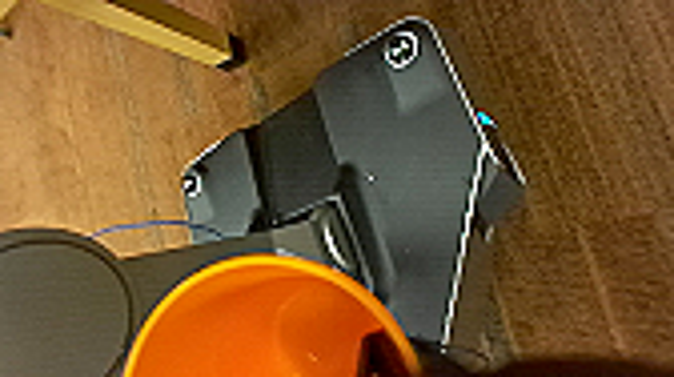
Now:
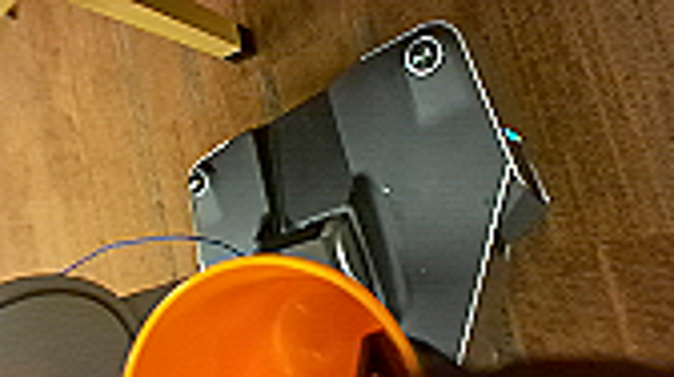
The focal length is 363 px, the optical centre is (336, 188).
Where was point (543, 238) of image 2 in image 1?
[526, 226]
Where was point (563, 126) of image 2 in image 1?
[538, 117]
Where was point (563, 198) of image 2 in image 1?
[542, 185]
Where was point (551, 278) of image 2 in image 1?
[535, 264]
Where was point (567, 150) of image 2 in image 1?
[544, 139]
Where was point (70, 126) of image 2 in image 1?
[65, 140]
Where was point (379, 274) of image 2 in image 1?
[366, 258]
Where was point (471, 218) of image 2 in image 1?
[450, 199]
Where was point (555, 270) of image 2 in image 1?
[539, 256]
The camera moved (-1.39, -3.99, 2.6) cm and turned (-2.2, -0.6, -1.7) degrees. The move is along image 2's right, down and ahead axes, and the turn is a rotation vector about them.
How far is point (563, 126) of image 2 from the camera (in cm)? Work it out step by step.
Same point in image 1: (538, 117)
Lens distortion: small
Corrected for the turn = (538, 117) rotated by (2.2, 0.6, 1.7) degrees = (547, 108)
Disparity in y = 108 - 126 = -18 px
Pixels from centre = 108 - 188 = -80 px
Depth = (focal length * move down - pixels from centre * move ahead) / disparity = (363 * (-3.99) - (-80) * 2.6) / (-18) = (-1448.37 - (-208)) / (-18) = -1240.37 / (-18) = 68.9 cm
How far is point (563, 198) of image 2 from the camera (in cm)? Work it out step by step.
Same point in image 1: (542, 185)
Lens distortion: small
Corrected for the turn = (542, 185) rotated by (2.2, 0.6, 1.7) degrees = (547, 177)
Disparity in y = 177 - 198 = -21 px
Pixels from centre = 177 - 188 = -11 px
Depth = (focal length * move down - pixels from centre * move ahead) / disparity = (363 * (-3.99) - (-11) * 2.6) / (-21) = (-1448.37 - (-28.6)) / (-21) = -1419.77 / (-21) = 67.6 cm
